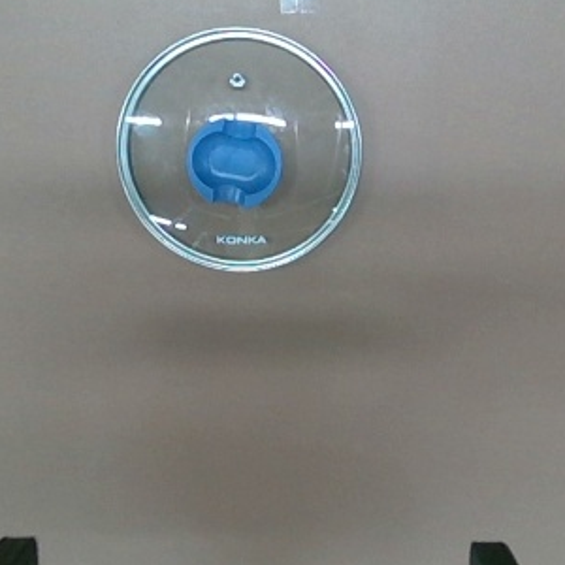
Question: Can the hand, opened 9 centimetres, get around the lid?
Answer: nope

